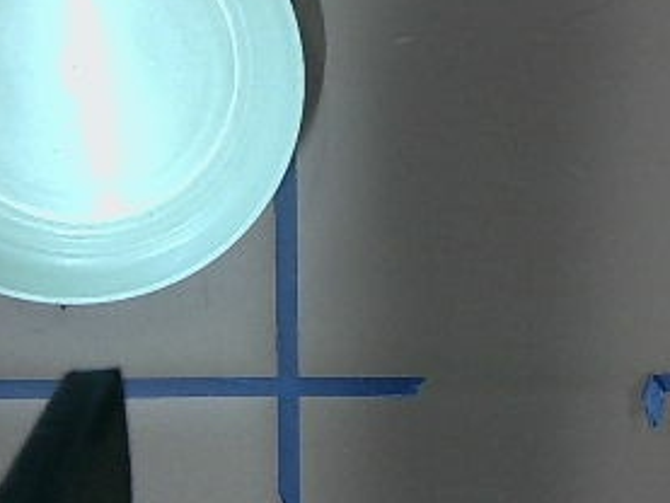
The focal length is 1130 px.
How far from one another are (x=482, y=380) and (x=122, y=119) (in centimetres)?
20.3

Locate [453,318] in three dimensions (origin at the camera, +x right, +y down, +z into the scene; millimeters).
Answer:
(54, 30, 521)

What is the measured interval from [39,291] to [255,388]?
109mm

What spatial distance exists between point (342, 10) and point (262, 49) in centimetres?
3.8

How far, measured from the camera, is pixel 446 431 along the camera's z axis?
0.543 meters

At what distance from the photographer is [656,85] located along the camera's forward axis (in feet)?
1.570

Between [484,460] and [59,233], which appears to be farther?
[484,460]

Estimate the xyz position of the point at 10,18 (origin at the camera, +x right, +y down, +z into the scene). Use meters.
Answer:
(-0.135, -0.097, 0.469)

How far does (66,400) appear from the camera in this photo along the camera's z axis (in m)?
0.137

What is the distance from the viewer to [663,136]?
0.487m

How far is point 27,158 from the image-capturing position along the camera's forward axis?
19.30 inches

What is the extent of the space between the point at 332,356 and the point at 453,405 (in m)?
0.061

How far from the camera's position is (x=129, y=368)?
534 millimetres

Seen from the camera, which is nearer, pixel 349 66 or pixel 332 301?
pixel 349 66

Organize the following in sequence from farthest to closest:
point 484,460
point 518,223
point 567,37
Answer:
point 484,460 > point 518,223 > point 567,37

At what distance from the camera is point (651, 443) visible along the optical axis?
543 millimetres

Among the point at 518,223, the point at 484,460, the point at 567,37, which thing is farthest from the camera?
the point at 484,460

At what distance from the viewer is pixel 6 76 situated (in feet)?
1.566

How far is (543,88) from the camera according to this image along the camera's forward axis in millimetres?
480

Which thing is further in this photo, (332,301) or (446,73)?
(332,301)

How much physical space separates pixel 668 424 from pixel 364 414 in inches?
5.65

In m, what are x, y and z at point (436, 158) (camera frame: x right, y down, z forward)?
(0.044, -0.041, 0.493)

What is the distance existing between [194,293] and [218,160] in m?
0.068
